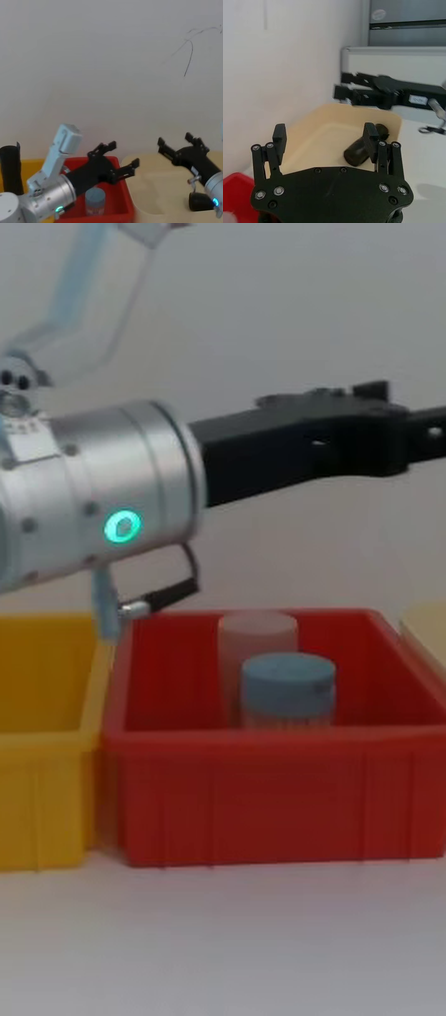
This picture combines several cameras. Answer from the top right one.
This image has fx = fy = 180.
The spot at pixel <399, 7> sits 874 mm from the camera.
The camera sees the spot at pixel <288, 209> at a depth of 88 mm.
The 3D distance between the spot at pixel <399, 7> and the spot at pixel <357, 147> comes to 760 mm.
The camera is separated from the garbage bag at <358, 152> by 434 mm.
